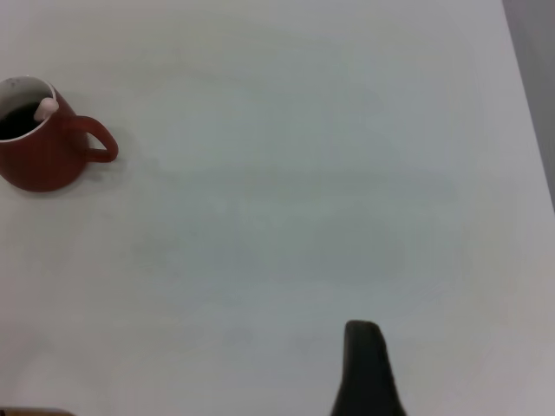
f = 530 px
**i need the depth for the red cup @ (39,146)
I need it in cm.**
50.2 centimeters

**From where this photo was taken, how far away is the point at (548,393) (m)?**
0.448 meters

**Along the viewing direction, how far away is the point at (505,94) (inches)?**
23.9 inches

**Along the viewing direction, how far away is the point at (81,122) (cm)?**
51.6 centimeters

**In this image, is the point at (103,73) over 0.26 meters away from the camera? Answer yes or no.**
yes

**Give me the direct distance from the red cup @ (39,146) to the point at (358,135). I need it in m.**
0.325 meters

